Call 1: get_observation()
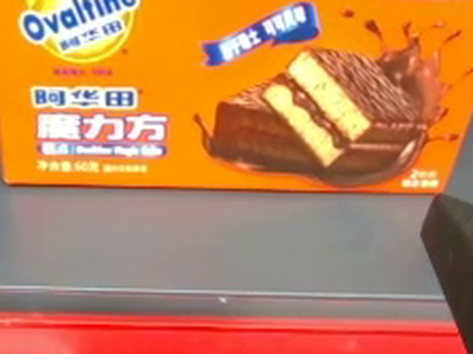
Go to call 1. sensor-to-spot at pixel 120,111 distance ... 256 mm
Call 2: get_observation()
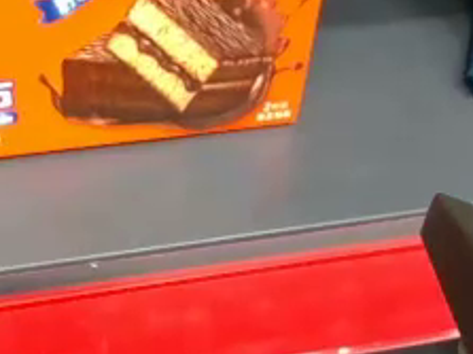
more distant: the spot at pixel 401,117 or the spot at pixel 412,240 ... The spot at pixel 401,117
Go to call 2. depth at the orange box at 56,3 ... 227 mm
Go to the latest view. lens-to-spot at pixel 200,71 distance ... 261 mm
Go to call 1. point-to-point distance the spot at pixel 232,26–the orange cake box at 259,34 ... 10 mm
